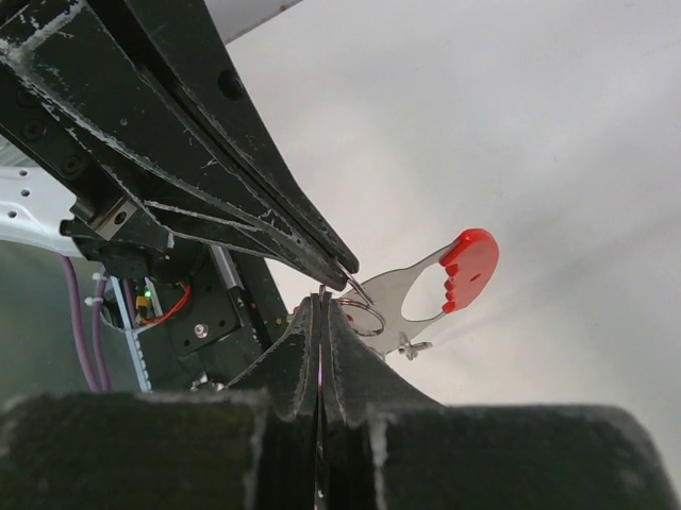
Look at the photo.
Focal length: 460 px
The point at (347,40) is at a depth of 53.5cm.
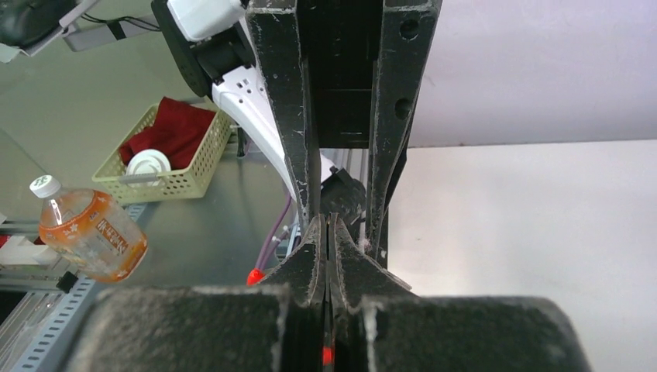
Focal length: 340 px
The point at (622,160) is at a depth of 58.8cm.
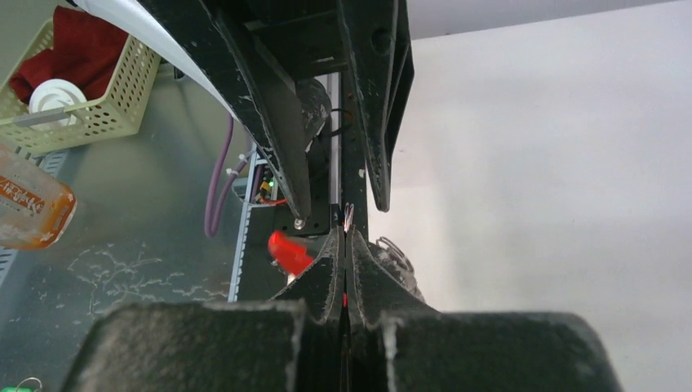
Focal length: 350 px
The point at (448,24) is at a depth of 62.8cm.
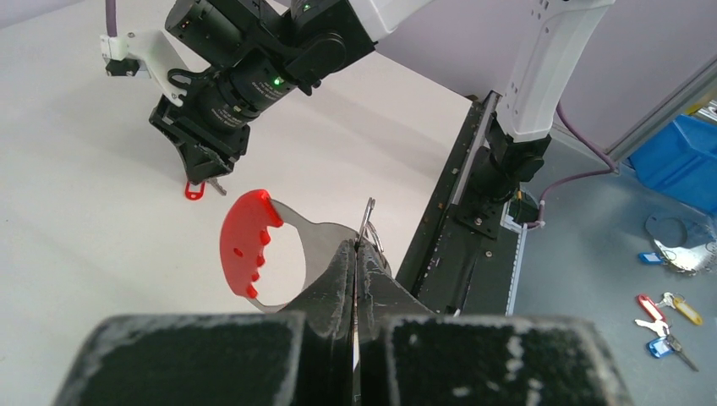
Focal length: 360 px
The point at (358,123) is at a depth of 64.0cm.
